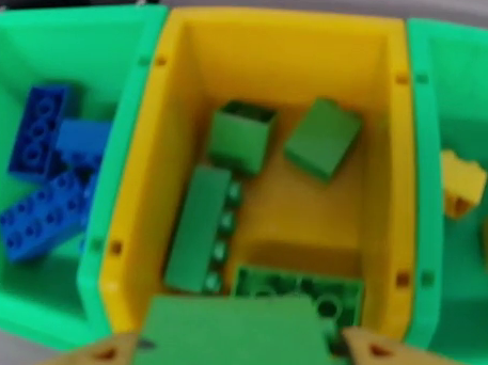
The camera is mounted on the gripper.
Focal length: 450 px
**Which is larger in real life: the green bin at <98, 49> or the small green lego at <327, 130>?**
the green bin

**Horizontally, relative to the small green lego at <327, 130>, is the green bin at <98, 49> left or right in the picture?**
left

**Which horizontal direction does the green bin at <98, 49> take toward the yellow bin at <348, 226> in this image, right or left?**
right

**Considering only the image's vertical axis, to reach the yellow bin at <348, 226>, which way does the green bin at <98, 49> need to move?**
down

